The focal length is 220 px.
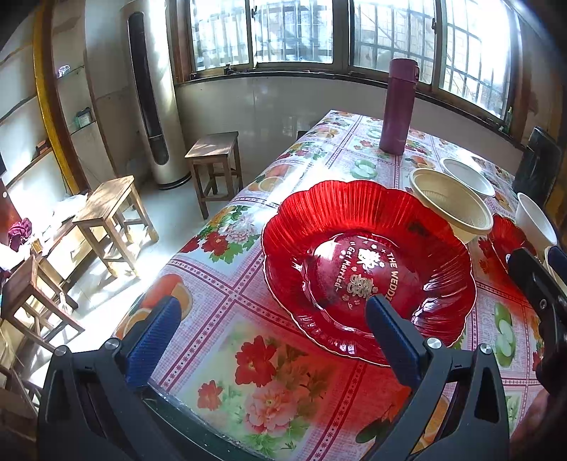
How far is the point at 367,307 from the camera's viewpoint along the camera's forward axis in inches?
4.07

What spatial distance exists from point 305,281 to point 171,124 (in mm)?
1760

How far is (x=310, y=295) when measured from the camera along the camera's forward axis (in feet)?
0.586

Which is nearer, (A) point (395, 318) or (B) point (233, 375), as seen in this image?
(A) point (395, 318)

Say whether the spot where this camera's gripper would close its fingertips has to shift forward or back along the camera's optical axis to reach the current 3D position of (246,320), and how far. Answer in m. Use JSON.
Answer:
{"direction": "forward", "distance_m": 0.039}

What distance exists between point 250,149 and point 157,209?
2.904 ft

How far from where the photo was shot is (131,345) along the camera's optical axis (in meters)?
0.063

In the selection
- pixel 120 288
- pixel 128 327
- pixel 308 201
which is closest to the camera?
pixel 128 327

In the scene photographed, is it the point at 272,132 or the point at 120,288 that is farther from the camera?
the point at 272,132

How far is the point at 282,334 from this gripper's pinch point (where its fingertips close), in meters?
0.056

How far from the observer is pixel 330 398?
120 millimetres

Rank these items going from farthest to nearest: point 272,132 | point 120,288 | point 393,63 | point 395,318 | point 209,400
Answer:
point 272,132
point 120,288
point 393,63
point 209,400
point 395,318

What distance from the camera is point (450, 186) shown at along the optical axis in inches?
10.02

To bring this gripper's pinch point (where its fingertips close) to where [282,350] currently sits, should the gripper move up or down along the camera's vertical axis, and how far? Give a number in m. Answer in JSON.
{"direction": "down", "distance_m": 0.056}

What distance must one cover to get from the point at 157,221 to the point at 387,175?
1.519 meters

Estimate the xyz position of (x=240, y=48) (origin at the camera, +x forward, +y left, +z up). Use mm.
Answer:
(1197, 235, 1390)

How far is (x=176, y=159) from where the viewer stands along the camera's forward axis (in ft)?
5.407

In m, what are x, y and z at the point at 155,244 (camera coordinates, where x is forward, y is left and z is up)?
(1.280, 0.758, -0.077)

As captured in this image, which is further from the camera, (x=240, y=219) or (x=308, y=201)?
(x=240, y=219)

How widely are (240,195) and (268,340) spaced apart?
0.667ft

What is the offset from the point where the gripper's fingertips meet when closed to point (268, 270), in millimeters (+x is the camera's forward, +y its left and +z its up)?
(23, 2, 8)

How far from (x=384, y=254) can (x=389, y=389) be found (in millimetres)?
139

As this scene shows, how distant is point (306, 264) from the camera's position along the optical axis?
0.660ft

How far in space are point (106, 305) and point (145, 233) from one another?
51.3cm

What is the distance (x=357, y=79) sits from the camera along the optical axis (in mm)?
983

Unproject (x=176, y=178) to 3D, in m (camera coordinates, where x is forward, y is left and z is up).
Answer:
(1.740, 0.831, 0.476)

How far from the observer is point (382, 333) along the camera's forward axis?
0.085 m
